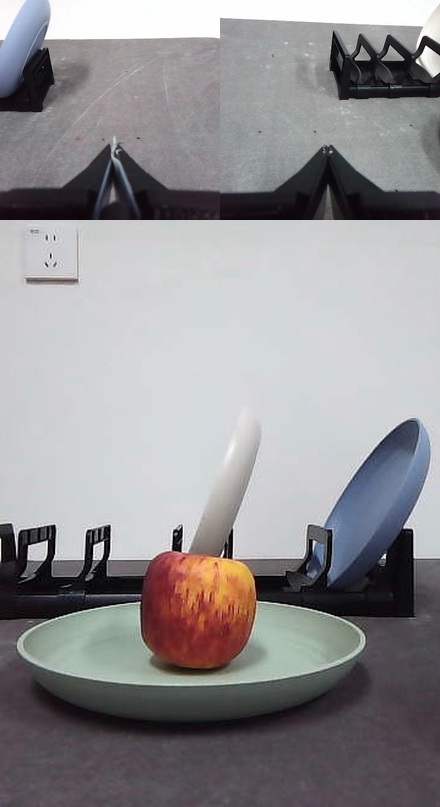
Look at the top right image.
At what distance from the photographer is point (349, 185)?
0.08 metres

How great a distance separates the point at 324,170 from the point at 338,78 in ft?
0.96

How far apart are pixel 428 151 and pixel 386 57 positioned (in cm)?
30.2

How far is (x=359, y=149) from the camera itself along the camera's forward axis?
26.8 cm

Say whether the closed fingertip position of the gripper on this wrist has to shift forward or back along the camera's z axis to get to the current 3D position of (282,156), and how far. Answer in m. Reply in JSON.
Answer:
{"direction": "forward", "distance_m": 0.115}

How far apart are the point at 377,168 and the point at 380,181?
0.056 ft

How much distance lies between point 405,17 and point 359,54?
34.6 cm

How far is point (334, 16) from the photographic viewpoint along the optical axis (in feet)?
2.31

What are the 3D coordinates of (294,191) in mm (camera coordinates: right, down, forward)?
(-13, 31, 78)

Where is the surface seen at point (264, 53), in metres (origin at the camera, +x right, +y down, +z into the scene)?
(-0.147, -0.129, 0.468)

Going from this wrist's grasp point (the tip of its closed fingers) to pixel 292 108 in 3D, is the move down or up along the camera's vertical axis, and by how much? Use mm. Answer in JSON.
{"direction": "up", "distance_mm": 29}

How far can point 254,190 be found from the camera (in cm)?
21.1

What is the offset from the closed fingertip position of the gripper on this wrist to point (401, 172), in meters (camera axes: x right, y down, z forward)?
(0.085, 0.046, 0.113)

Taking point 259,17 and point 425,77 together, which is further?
point 259,17

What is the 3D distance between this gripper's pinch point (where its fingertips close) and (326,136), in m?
0.15

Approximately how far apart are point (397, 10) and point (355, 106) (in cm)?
54.0

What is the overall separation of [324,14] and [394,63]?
0.36m

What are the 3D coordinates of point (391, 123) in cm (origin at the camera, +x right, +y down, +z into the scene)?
(9.2, 2.0, 31.4)

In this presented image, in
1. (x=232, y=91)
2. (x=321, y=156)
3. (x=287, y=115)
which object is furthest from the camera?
(x=232, y=91)

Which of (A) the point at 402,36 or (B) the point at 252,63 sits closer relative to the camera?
(B) the point at 252,63

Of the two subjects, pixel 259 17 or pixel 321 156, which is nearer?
pixel 321 156

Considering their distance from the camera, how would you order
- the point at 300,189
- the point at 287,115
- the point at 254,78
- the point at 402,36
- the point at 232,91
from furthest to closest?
the point at 402,36 → the point at 254,78 → the point at 232,91 → the point at 287,115 → the point at 300,189

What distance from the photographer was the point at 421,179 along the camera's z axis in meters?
0.24

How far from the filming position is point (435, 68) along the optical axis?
42.6 centimetres

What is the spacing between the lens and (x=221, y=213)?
5.1cm

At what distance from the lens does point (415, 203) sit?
0.05 meters

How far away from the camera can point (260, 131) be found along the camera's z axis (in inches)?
10.84
